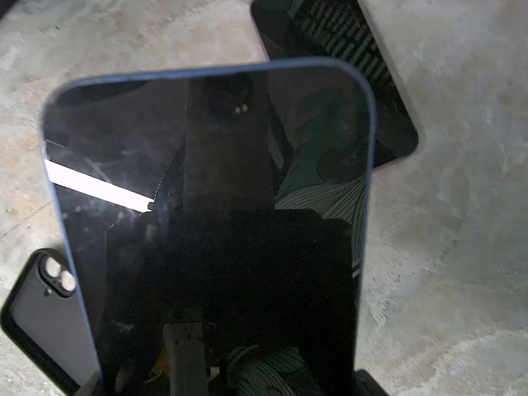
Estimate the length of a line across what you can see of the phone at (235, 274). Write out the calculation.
Actual span ≈ 6.9 cm
Endpoints: (74, 276), (359, 273)
Apparent span = sqrt((359 - 74)^2 + (276 - 273)^2) = 285 px
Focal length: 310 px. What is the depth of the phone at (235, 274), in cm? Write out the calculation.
Depth = focal length * actual span / apparent span = 310 * 6.9 / 285 = 7.5 cm
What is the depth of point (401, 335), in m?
0.201
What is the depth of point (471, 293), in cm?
19.5
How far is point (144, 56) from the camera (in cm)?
25.5
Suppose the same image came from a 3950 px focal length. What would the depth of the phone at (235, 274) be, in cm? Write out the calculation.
Depth = focal length * actual span / apparent span = 3950 * 6.9 / 285 = 95.6 cm
